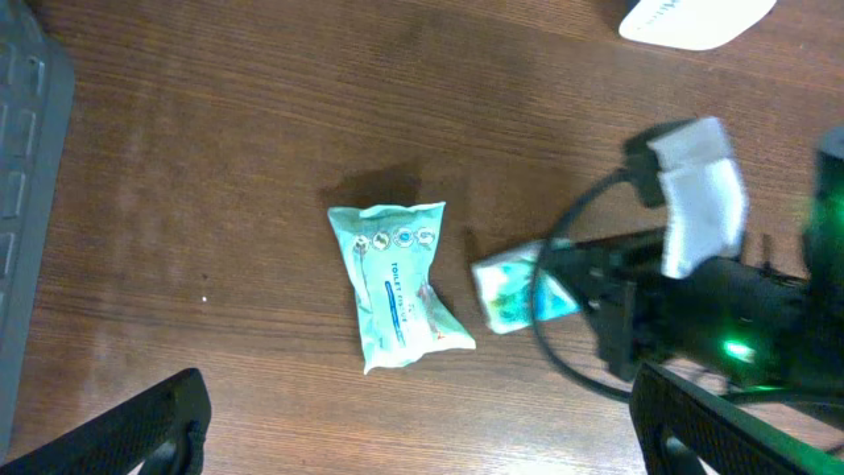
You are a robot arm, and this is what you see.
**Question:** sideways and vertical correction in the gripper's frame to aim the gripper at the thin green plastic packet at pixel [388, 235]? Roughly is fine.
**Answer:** left: 0.02 m and down: 0.05 m

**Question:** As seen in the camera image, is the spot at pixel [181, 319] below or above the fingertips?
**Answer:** above

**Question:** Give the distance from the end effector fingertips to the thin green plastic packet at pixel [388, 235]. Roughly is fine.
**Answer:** 0.20 m

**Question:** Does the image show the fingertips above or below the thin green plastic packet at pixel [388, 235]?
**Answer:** below

